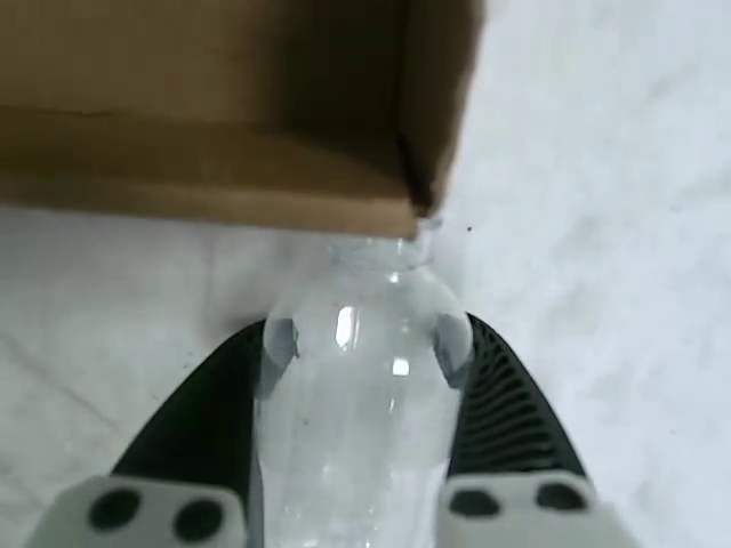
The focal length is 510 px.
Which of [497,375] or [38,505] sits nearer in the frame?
[497,375]

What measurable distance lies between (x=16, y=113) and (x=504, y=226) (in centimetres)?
10.5

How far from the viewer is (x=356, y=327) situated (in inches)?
4.90

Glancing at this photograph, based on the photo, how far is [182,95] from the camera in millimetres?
109

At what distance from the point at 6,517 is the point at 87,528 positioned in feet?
0.367

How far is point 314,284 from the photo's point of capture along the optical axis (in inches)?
4.86

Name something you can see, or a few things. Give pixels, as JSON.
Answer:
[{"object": "clear bottle", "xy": [354, 434]}]

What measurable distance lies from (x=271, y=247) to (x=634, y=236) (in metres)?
0.085

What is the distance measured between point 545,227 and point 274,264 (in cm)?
6.4

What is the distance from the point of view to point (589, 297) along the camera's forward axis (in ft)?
0.411

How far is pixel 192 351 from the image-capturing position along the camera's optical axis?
0.427 ft

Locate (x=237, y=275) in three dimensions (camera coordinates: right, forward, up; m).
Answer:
(-0.034, 0.124, 0.000)

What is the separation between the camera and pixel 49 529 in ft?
0.219

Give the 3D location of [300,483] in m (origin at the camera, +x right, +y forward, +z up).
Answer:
(-0.021, 0.140, -0.057)

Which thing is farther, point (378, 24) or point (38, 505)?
point (38, 505)

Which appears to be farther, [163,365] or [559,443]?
[163,365]

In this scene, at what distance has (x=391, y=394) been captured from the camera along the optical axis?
130 millimetres

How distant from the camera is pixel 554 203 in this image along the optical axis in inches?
4.65
